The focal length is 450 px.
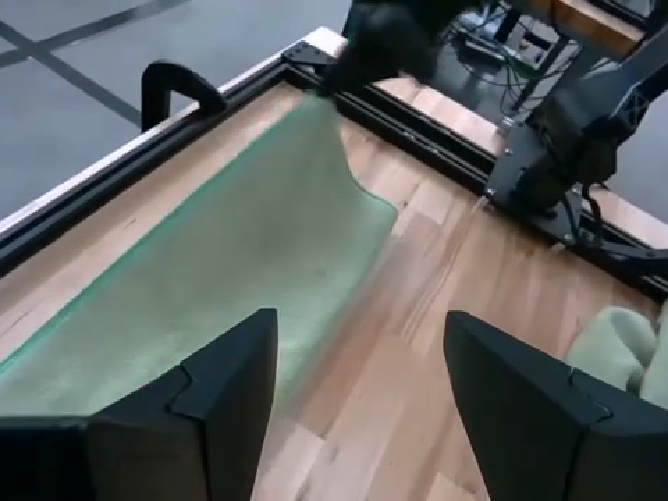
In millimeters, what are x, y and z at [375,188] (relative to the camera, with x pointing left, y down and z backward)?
(-47, -71, -522)

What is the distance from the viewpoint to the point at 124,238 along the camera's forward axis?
0.39 m

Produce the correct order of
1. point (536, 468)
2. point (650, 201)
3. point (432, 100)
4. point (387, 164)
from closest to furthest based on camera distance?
point (536, 468) < point (387, 164) < point (432, 100) < point (650, 201)

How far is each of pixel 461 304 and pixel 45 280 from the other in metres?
0.37

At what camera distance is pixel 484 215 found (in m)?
0.55

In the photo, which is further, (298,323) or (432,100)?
(432,100)

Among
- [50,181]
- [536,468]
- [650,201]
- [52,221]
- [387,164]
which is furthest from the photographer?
[650,201]

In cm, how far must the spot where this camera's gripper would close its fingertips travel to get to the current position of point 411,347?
31.1

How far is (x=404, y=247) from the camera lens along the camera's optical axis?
0.48m

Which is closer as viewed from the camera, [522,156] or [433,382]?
[433,382]

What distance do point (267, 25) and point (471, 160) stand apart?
2067 mm

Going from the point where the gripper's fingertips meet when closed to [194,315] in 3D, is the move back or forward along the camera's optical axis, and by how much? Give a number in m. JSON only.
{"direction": "forward", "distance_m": 0.250}

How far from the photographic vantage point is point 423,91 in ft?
2.23

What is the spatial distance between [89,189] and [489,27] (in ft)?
8.95

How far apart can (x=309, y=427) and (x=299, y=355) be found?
2.29 inches

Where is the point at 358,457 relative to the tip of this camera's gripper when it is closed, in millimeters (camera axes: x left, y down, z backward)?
(-9, 135, -225)

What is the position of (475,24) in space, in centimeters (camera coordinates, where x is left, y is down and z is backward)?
(-77.8, -124.6, -248.5)

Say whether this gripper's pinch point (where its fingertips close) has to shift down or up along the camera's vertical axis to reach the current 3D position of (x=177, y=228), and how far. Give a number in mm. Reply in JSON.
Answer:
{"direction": "up", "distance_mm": 38}

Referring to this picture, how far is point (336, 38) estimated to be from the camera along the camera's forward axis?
0.69 metres

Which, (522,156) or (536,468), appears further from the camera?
(522,156)

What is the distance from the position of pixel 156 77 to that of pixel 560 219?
1.631ft

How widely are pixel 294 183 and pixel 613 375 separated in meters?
0.35

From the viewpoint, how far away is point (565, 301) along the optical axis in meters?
0.50

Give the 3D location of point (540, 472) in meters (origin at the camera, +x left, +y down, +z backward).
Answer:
(-0.031, 0.034, -0.068)

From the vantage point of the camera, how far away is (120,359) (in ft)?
1.05

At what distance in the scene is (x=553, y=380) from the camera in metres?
0.07

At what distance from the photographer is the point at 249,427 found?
7.9 centimetres
